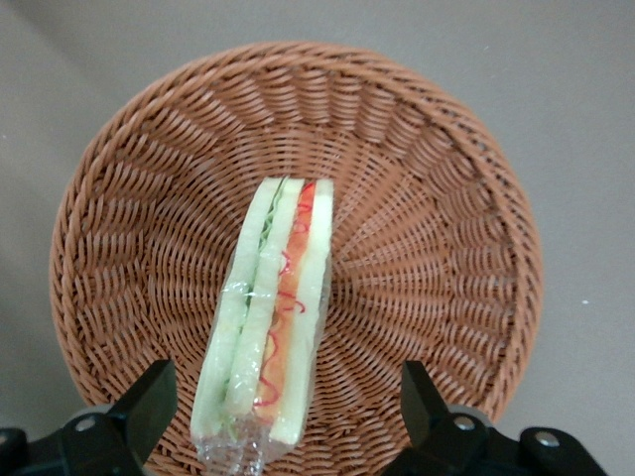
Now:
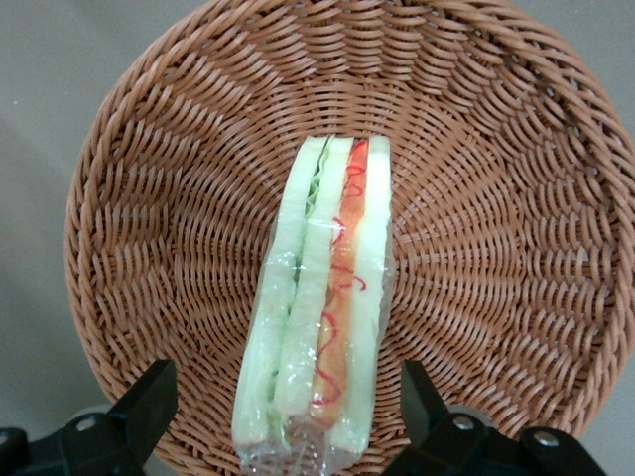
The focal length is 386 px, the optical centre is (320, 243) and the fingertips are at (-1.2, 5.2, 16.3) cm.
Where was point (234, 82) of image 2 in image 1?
[203, 129]
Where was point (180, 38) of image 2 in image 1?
[154, 96]
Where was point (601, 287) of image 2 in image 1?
[506, 308]
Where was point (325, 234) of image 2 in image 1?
[274, 266]
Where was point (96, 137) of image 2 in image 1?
[80, 177]
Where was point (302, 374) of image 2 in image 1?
[246, 382]
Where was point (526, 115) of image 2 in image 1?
[446, 165]
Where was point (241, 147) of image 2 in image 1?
[208, 183]
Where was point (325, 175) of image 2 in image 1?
[278, 213]
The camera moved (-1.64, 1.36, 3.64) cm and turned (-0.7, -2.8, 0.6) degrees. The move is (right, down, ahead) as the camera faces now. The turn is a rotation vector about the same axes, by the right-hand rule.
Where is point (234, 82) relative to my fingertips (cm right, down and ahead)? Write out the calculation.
Same point in image 1: (203, 129)
Lens distortion: small
With the camera's turn undone = (203, 129) rotated by (0.7, 2.8, -0.6) degrees = (222, 127)
Shift in y = 127 - 82 = 45 px
Pixels from centre = 127 - 243 = -116 px
Depth = (focal length × move down - pixels from centre × move ahead) / shift = (386 × 1.36 - (-116) × 3.64) / 45 = (524.96 - (-422.24)) / 45 = 947.2 / 45 = 21.0 cm
Right of the camera = (x - centre x) × depth / focal length = (234 - 320) × 21.0 / 386 = -4.7 cm
Down from the camera = (y - centre y) × depth / focal length = (82 - 243) × 21.0 / 386 = -8.8 cm
From the fingertips = (right, down, depth) - fingertips = (-4.7, -8.8, 21.0) - (-1.2, 5.2, 16.3) = (-3.5, -14.0, 4.7) cm
Between the fingers? no
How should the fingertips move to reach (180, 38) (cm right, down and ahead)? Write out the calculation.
Same point in image 1: (154, 96)
Lens distortion: small
With the camera's turn undone = (154, 96) rotated by (0.7, 2.8, -0.6) degrees = (174, 95)
Shift in y = 95 - 38 = 57 px
Pixels from centre = 95 - 243 = -148 px
Depth = (focal length × move down - pixels from centre × move ahead) / shift = (386 × 1.36 - (-148) × 3.64) / 57 = (524.96 - (-538.72)) / 57 = 1063.68 / 57 = 18.7 cm
Right of the camera = (x - centre x) × depth / focal length = (180 - 320) × 18.7 / 386 = -6.8 cm
Down from the camera = (y - centre y) × depth / focal length = (38 - 243) × 18.7 / 386 = -9.9 cm
From the fingertips = (right, down, depth) - fingertips = (-6.8, -9.9, 18.7) - (-1.2, 5.2, 16.3) = (-5.6, -15.1, 2.4) cm
Between the fingers? no
